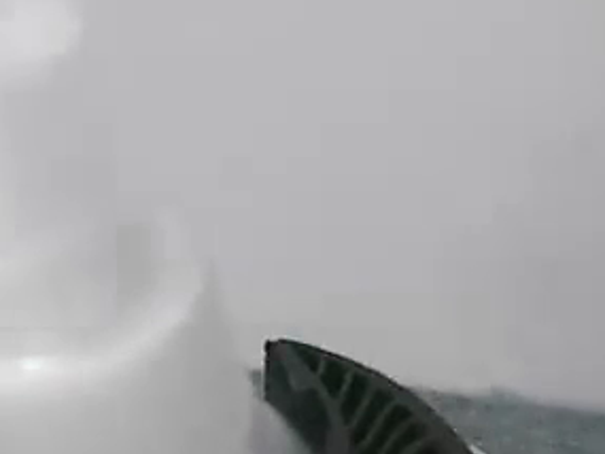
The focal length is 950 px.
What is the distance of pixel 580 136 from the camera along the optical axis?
0.39 m

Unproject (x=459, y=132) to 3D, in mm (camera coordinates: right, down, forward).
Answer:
(63, -39, 395)

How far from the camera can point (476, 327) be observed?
18.23 inches

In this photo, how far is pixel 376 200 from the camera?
1.387 ft

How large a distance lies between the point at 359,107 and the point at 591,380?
0.599 ft

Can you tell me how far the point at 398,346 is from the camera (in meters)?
0.48

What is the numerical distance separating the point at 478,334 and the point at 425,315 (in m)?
0.03

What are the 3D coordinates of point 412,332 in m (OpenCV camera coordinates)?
(0.052, 0.050, 0.470)

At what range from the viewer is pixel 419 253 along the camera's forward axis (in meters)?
0.44

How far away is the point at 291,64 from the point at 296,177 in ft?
0.18

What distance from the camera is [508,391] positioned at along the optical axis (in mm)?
485

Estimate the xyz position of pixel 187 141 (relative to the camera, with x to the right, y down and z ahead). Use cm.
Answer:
(-5.0, -3.8, 41.6)

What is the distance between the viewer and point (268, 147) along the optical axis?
1.353ft

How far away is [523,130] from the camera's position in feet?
1.28

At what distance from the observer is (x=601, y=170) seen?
15.65 inches
